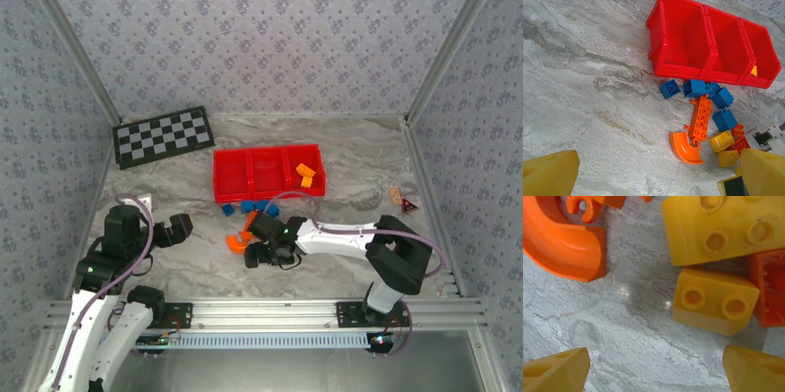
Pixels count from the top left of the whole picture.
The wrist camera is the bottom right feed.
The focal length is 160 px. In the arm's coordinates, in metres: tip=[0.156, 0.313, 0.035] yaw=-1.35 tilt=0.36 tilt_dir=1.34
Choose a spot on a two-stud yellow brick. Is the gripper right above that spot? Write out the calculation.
Two-stud yellow brick: at (715, 300)
Spot straight below the gripper: (665, 336)
Gap right in the image ≈ 0.029 m
Gap up in the image ≈ 0.039 m
Image right, in the arm's axes = (cos(yaw), sin(yaw)) = (cos(-1.35), sin(-1.35)) = (0.219, -0.976)
Image up, in the arm's axes = (-sin(yaw), cos(yaw)) = (0.976, 0.219)
Move = gap right × image right + gap up × image up = 0.029 × (0.219, -0.976) + 0.039 × (0.976, 0.219) = (0.044, -0.020) m
New position = tip + move = (0.156, 0.313) + (0.044, -0.020) = (0.200, 0.293) m
Distance to move = √(0.044² + (-0.020)²) = 0.048 m
Lined up (within 0.02 m)? 0.048 ≥ 0.02, so no
